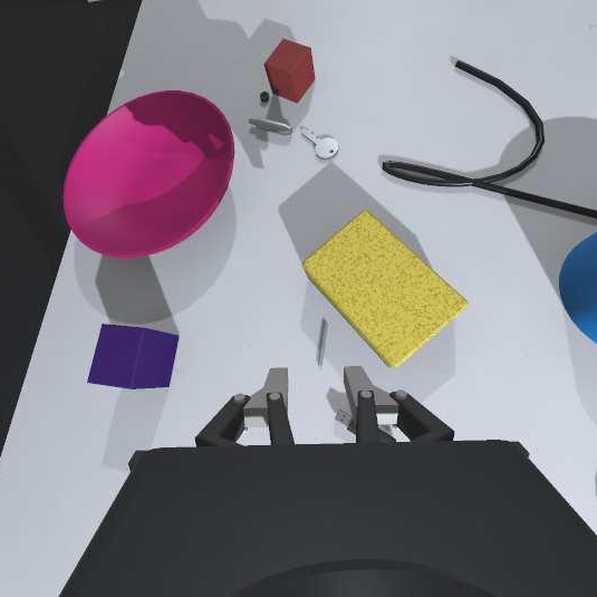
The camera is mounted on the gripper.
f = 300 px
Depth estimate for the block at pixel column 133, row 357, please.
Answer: As far as I can tell, the block at pixel column 133, row 357 is 233 mm from the camera.
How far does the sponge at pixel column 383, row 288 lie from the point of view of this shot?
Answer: From where the picture was taken, the sponge at pixel column 383, row 288 is about 226 mm away.
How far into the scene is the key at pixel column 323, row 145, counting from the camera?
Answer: In this image, the depth of the key at pixel column 323, row 145 is roughly 306 mm.
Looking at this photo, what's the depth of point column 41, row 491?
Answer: From the lens, point column 41, row 491 is about 273 mm away.
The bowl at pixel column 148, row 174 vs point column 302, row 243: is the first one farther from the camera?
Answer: yes
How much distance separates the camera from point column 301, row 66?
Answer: From the lens, point column 301, row 66 is about 303 mm away.
